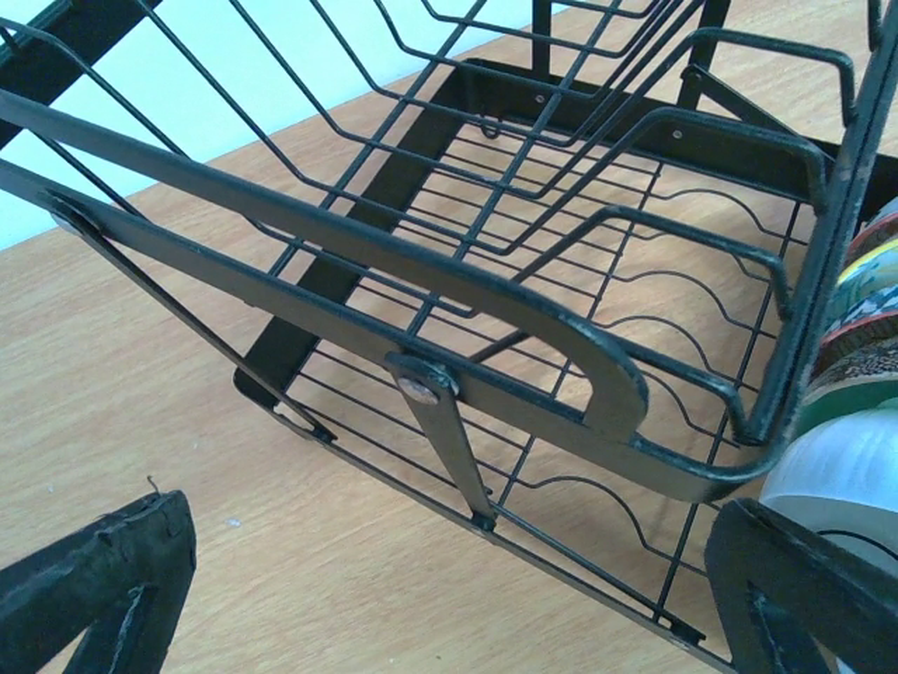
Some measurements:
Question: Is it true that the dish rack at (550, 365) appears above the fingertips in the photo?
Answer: yes

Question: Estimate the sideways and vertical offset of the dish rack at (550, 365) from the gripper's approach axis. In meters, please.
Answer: right by 0.062 and down by 0.097

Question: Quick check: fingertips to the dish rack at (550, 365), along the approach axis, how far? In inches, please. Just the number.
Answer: 9.1

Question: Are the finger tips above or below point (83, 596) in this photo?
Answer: above

